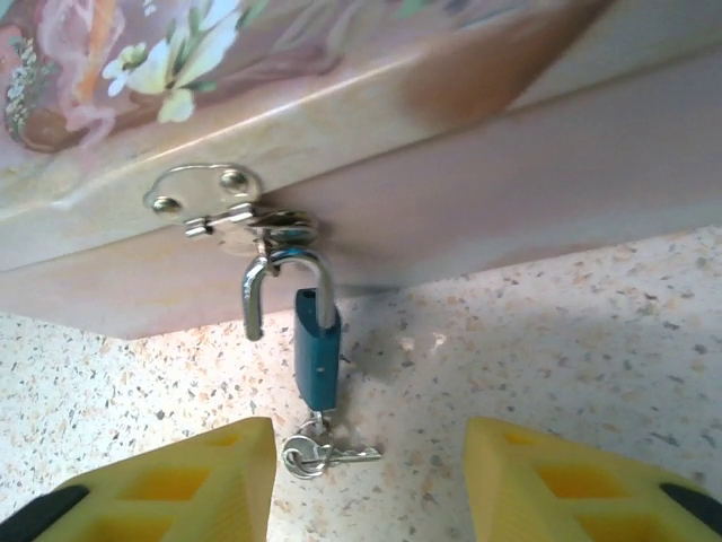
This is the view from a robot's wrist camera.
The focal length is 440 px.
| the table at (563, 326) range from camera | 11.7 centimetres |
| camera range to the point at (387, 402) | 13.0 centimetres |
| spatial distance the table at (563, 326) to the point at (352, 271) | 5.9 centimetres |
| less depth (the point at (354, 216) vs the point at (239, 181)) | the point at (239, 181) |
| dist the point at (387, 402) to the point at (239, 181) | 8.2 centimetres |
